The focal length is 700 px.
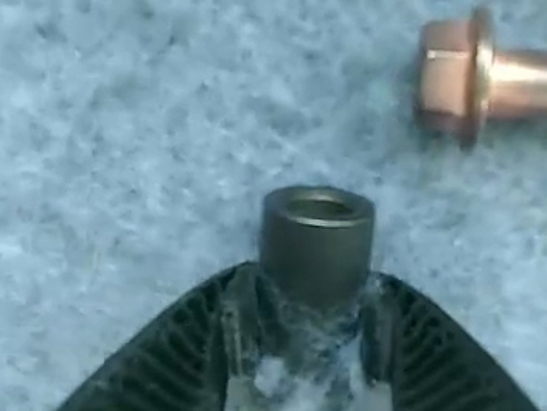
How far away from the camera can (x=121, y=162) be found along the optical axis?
0.116 meters

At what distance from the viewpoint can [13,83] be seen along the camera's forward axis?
116 millimetres

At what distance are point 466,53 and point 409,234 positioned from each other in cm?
3.2

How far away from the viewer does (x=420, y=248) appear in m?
0.109

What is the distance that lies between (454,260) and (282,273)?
0.027m

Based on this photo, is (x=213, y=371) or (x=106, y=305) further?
(x=106, y=305)

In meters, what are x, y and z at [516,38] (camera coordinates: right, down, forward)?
(0.034, -0.024, 0.095)

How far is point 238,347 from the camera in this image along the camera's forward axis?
0.362 feet

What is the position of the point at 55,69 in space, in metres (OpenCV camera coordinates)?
(-0.034, -0.022, 0.114)

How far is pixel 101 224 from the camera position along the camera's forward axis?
0.397 ft

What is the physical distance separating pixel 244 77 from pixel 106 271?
0.042m

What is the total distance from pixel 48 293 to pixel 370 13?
74 mm

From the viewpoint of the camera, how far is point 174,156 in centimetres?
11.4

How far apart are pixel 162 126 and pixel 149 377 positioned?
3.8cm

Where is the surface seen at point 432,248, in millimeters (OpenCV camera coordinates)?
(25, 7, 109)

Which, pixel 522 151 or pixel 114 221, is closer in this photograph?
pixel 522 151

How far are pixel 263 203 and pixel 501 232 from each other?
3.7 centimetres

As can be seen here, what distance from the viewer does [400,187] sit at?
10.7 centimetres

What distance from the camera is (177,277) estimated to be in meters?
0.121

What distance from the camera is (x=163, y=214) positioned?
0.118m
